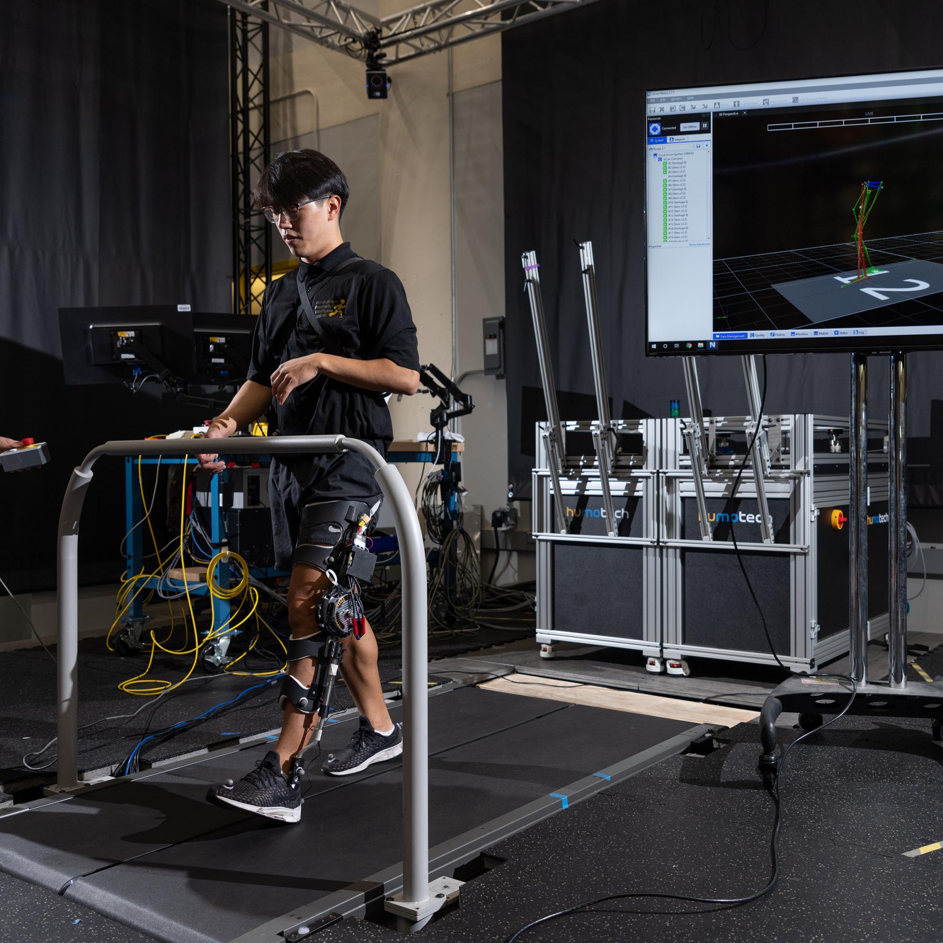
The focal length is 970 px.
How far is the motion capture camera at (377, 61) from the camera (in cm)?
589.5
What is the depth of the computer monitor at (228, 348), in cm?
428.5
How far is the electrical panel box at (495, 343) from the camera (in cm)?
566.0
